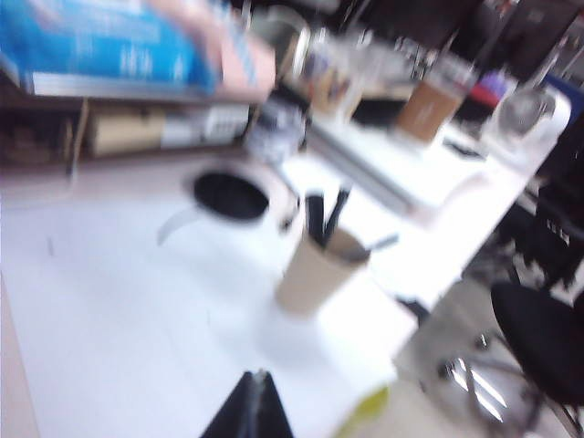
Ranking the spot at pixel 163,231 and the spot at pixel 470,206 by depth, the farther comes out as the spot at pixel 470,206.
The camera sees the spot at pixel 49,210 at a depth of 39 cm.
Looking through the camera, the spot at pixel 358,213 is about 69 cm away.
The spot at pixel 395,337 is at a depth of 48 cm.
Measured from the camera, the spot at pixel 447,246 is 75 cm away.
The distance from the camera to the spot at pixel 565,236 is 209 cm.
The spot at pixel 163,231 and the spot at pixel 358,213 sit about 35 cm from each other.
